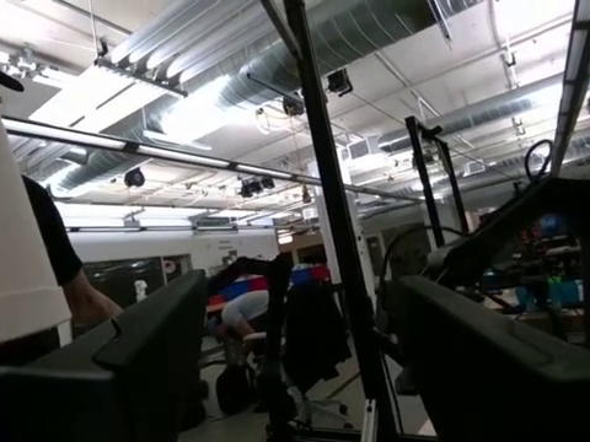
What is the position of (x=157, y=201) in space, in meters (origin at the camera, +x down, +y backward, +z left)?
(-0.278, -5.669, 1.993)

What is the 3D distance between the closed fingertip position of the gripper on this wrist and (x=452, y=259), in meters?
0.504

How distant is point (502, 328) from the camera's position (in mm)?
74

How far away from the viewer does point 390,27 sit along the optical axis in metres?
2.638

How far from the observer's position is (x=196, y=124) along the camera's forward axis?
3.537 meters

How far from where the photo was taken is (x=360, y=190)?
18.144 ft

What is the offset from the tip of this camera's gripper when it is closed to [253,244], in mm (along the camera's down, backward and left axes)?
(333, -5767, 619)

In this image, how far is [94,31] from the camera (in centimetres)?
265.2

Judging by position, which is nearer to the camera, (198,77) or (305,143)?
(198,77)

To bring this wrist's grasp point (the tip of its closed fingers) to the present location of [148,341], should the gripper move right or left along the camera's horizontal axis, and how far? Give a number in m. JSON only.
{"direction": "left", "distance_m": 0.027}

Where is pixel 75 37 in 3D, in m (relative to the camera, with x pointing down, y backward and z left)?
(-1.324, -2.740, 1.580)

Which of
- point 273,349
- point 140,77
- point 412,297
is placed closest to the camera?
point 412,297

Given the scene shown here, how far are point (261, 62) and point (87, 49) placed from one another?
4.341 ft

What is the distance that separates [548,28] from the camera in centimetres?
371.5

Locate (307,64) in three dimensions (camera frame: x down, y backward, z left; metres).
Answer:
(-0.327, -0.836, -0.025)

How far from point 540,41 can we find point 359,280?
4.185m

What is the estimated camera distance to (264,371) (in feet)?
2.880

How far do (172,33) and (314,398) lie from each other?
9.327 feet

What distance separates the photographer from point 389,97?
178.47 inches

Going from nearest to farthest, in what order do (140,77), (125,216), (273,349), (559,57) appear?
(273,349) → (140,77) → (559,57) → (125,216)

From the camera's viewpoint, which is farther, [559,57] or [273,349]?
[559,57]

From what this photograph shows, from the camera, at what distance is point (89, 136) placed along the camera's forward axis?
2625mm

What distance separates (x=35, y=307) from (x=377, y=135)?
547.7 cm

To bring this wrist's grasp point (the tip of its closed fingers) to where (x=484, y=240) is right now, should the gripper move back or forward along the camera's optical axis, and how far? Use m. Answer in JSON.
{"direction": "forward", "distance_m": 0.460}

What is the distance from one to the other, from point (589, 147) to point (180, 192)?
17.653ft

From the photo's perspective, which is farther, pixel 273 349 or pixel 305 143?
pixel 305 143

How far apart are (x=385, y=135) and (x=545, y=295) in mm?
3728
